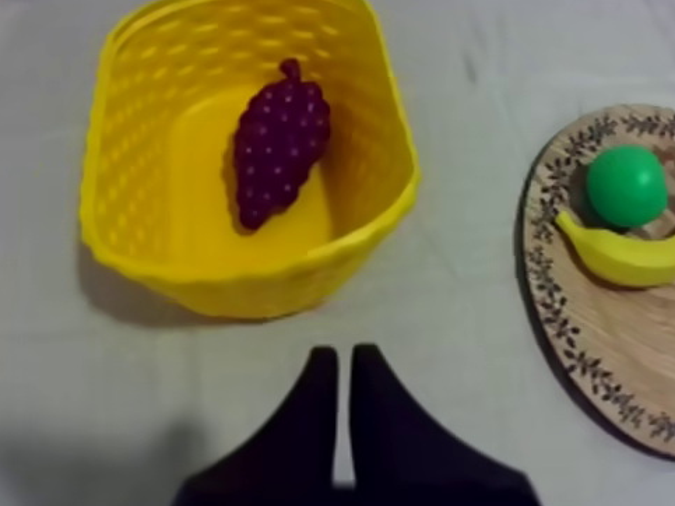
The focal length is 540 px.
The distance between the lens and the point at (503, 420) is 34 cm.
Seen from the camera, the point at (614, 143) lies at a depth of 43 cm.
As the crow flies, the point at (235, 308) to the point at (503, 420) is 19 cm.
